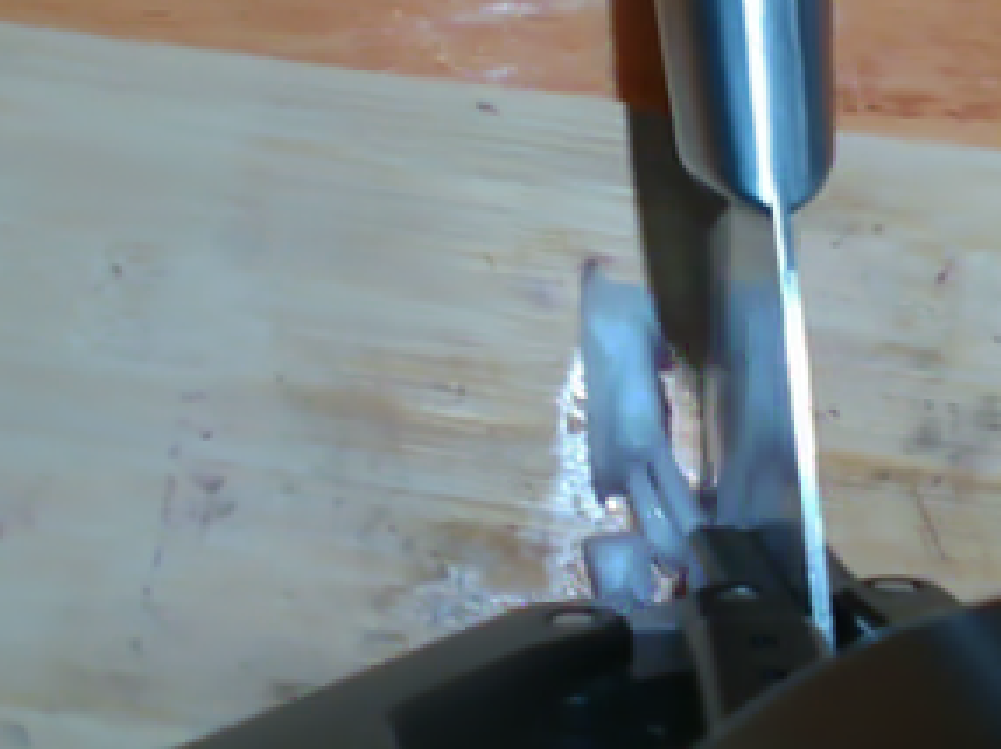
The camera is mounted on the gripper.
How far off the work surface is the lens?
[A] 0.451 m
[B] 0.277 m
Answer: B
